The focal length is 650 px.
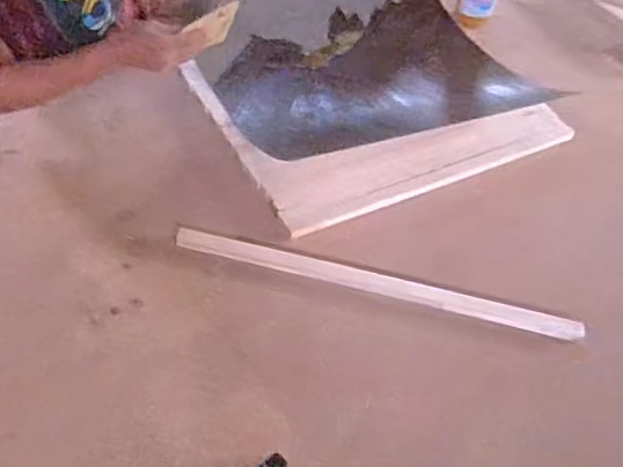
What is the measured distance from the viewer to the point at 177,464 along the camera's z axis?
0.773m

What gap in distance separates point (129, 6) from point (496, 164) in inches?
27.11

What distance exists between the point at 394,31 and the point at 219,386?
80.2cm

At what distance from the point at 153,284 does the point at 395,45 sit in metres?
0.689

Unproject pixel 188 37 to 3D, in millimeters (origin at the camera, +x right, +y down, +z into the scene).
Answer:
(-208, -330, 1064)

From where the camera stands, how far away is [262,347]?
89.7 centimetres

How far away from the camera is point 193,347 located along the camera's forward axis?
88.3cm

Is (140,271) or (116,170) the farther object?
(116,170)

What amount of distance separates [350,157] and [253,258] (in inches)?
10.27

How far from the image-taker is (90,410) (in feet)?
2.598

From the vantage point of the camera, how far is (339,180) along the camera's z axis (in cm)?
107.3

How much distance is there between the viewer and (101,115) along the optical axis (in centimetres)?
107.9

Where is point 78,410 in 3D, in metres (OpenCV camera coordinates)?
(-0.290, 0.220, 0.789)

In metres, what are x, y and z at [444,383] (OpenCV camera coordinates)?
(0.159, 0.182, 0.833)

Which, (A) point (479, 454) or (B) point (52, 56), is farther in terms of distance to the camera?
(B) point (52, 56)

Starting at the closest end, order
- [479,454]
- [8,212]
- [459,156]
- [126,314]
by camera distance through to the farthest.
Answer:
[479,454]
[126,314]
[8,212]
[459,156]

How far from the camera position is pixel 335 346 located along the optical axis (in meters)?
0.892

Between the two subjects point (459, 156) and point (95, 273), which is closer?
point (95, 273)

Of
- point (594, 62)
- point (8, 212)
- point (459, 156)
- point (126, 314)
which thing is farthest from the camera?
point (594, 62)

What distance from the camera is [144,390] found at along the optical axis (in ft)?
2.716

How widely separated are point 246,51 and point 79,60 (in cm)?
31.8

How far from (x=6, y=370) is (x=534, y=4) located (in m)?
1.175

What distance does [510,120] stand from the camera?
3.743 ft
